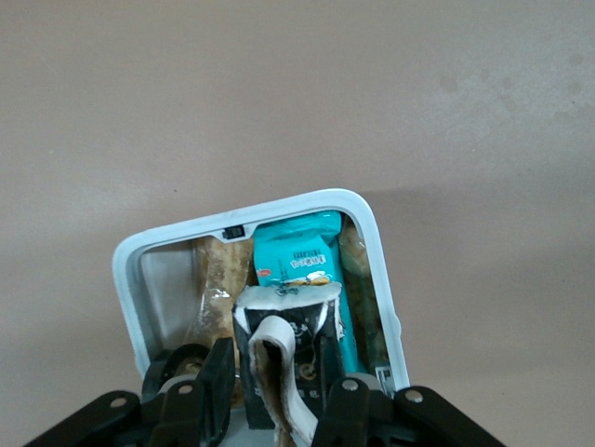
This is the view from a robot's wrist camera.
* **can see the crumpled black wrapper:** 1
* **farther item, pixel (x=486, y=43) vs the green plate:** no green plate visible
